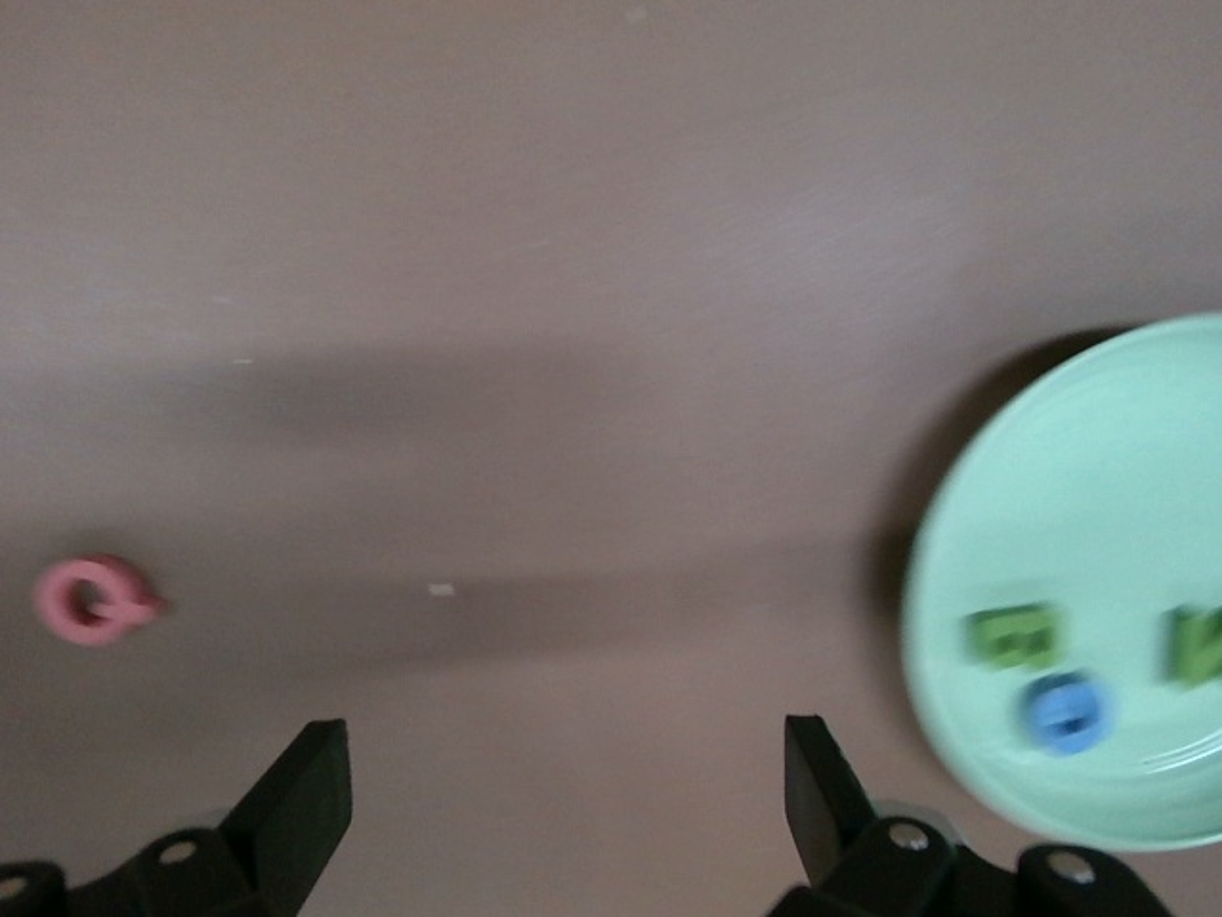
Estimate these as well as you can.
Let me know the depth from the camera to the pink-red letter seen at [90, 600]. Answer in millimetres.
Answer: About 273 millimetres from the camera.
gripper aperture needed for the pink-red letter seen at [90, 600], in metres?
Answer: About 0.038 metres, judging by the image.
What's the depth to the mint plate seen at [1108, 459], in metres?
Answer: The depth is 0.270 metres.
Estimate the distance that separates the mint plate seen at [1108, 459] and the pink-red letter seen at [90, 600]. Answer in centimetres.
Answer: It's about 38.1 centimetres.
